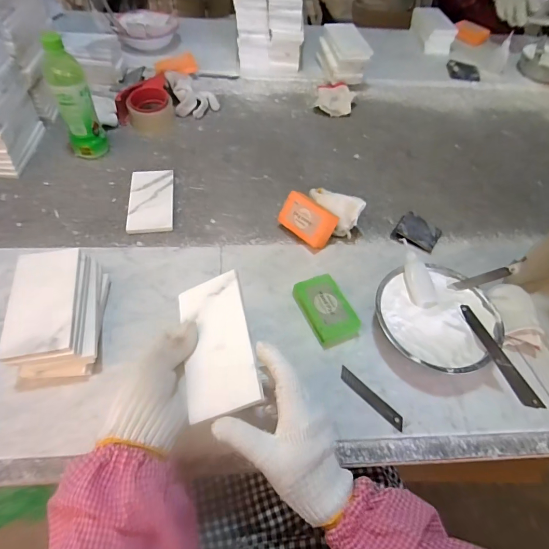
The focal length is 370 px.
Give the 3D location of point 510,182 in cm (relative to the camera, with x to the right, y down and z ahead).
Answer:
(50.5, -19.6, 79.0)

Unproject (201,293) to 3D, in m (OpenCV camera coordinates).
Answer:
(-0.083, 0.022, 0.416)

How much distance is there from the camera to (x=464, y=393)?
0.493 meters

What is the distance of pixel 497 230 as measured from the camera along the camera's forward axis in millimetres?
699

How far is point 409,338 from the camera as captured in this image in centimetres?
48.8

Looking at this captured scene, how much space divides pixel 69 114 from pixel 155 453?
24.35 inches

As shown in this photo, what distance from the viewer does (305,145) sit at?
0.798 meters

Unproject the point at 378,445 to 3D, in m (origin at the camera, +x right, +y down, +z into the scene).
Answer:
(0.127, 0.211, 0.455)

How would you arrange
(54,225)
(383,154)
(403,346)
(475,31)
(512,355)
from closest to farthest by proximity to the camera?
(403,346)
(512,355)
(54,225)
(383,154)
(475,31)

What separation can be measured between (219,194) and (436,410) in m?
0.504

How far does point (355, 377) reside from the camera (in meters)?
0.496

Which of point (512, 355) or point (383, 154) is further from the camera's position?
point (383, 154)

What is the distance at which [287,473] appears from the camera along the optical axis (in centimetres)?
32.3

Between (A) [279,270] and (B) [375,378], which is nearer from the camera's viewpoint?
(B) [375,378]

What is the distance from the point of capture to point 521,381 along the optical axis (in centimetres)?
50.8

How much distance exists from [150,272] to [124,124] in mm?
428

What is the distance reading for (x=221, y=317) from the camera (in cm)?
38.8

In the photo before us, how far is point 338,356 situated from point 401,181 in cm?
43.4

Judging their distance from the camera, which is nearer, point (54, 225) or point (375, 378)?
point (375, 378)

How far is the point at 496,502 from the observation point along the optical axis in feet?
4.027

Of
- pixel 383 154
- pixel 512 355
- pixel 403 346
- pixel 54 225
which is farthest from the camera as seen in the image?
pixel 383 154

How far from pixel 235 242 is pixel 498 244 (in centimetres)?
47.0

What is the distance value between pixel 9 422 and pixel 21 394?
3.2 centimetres
